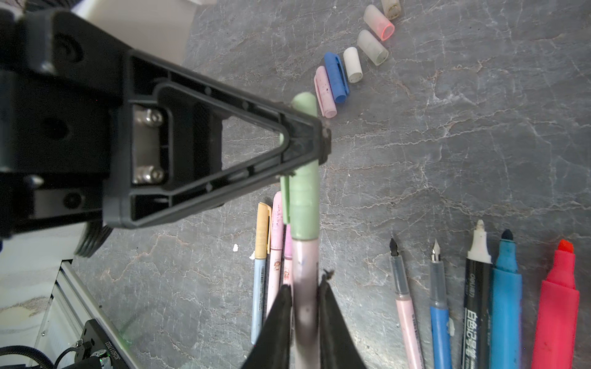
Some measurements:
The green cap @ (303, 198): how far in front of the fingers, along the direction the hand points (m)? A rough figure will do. Approx. 0.01 m
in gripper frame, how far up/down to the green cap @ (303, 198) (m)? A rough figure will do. Up: 0.04 m
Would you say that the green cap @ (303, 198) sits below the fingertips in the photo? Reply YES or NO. NO
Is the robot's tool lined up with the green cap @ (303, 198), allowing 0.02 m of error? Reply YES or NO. NO
